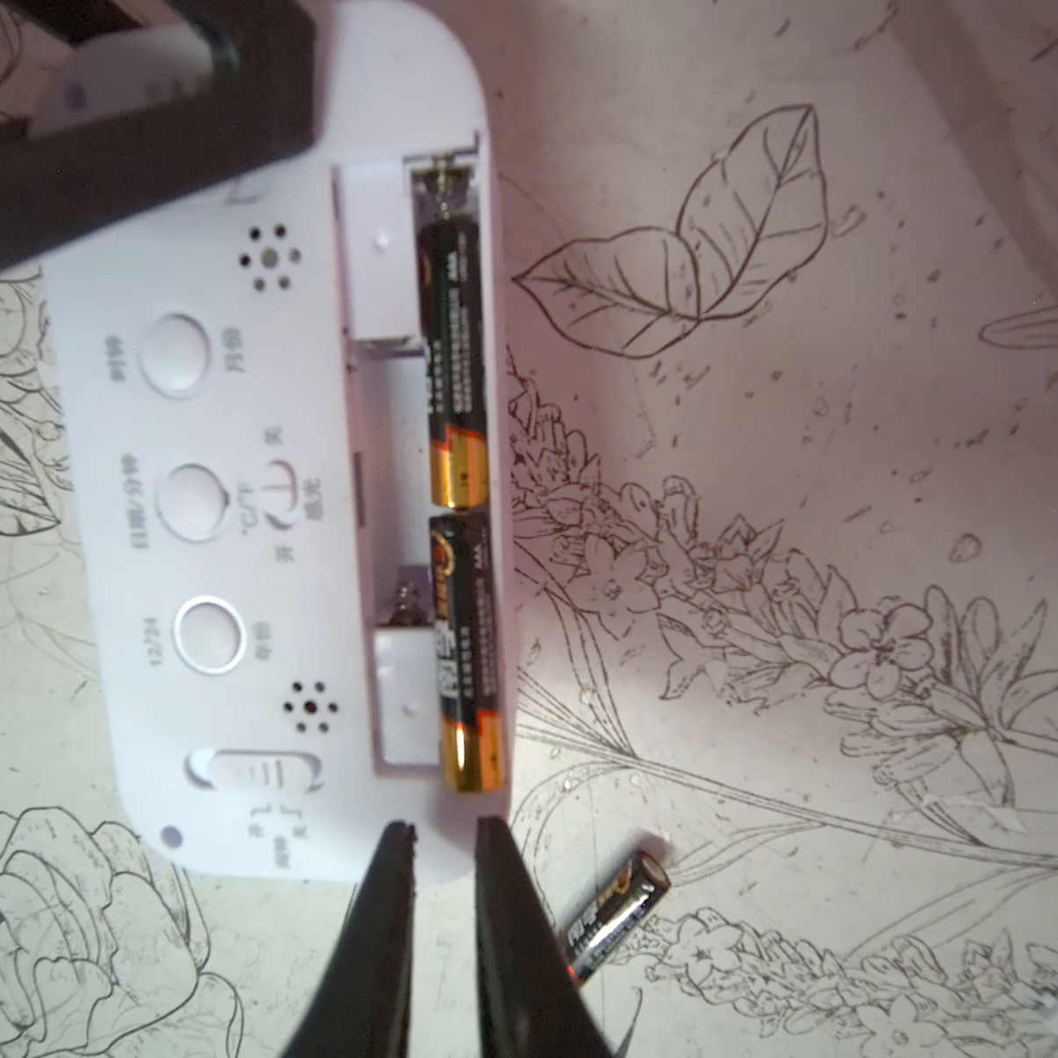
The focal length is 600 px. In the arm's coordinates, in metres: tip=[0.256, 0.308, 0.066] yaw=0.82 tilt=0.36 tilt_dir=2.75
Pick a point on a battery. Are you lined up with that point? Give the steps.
Battery: at (466, 619)
Spot straight below the gripper: (453, 816)
Gap right in the image ≈ 0.002 m
Gap up in the image ≈ 0.035 m
Image right, in the arm's axes = (cos(yaw), sin(yaw)) = (cos(0.82), sin(0.82)) = (0.682, 0.731)
Image up, in the arm's axes = (-sin(yaw), cos(yaw)) = (-0.731, 0.682)
Move = gap right × image right + gap up × image up = 0.002 × (0.682, 0.731) + 0.035 × (-0.731, 0.682) = (-0.024, 0.025) m
Goal = tip + move = (0.256, 0.308) + (-0.024, 0.025) = (0.232, 0.333) m
Length of the move = √((-0.024)² + 0.025²) = 0.035 m
Lined up (within 0.02 m)? 0.035 ≥ 0.02, so no
